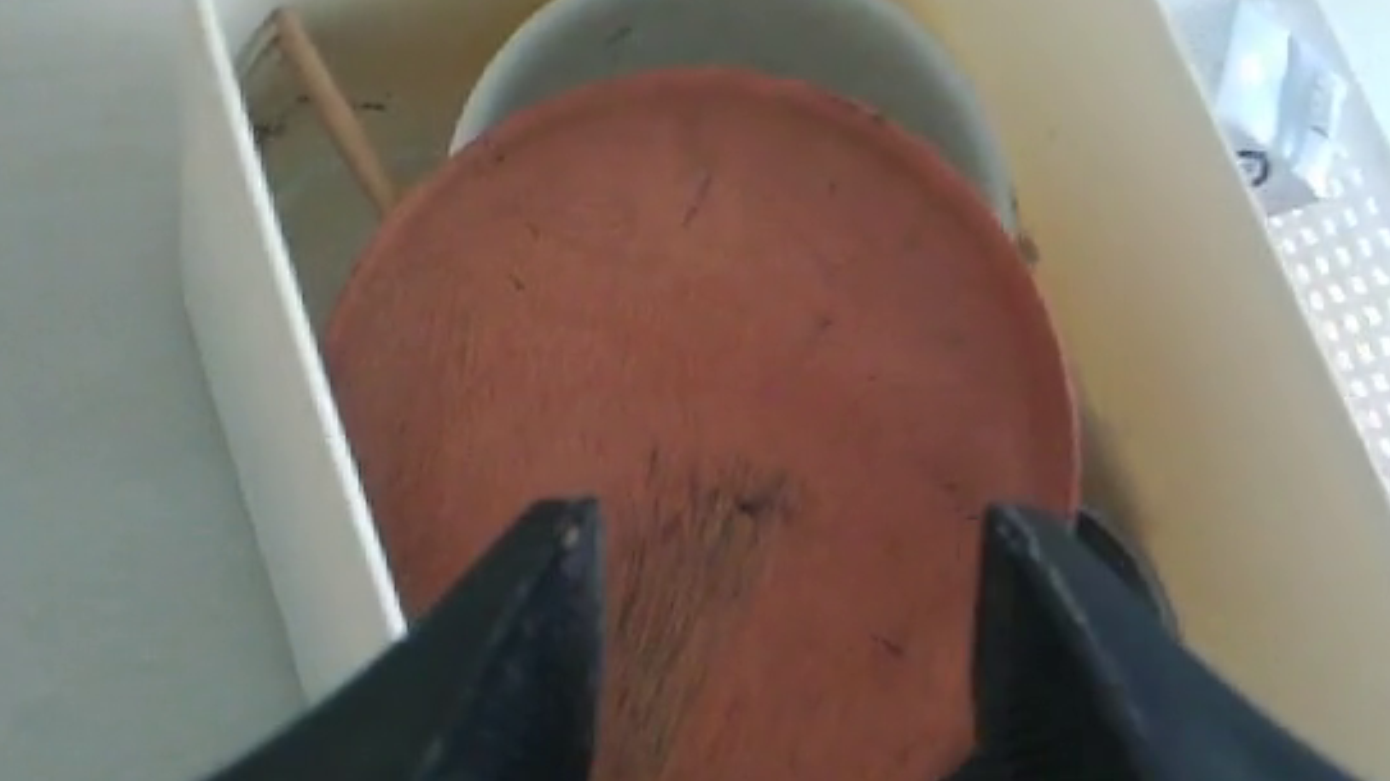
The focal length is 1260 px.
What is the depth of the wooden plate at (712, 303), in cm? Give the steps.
True size ≈ 14.3 cm
Edge pixels: (509, 121), (941, 775)
Size in pixels = sqrt((941 - 509)^2 + (775 - 121)^2) = 784 px
Depth = focal length * true size / size in pixels = 1260 * 14.3 / 784 = 23.0 cm
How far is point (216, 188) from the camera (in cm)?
19.2
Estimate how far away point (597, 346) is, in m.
0.240
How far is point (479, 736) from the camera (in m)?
0.077
